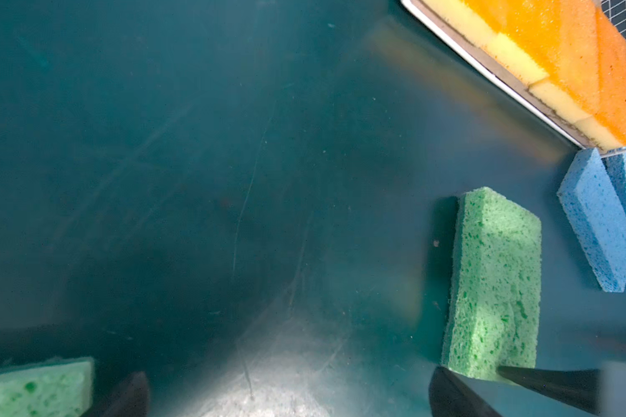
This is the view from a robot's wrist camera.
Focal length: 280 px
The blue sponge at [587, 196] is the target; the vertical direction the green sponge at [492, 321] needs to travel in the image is up.
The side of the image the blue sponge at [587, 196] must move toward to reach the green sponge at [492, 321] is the left.
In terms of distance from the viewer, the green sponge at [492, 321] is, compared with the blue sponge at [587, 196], closer.
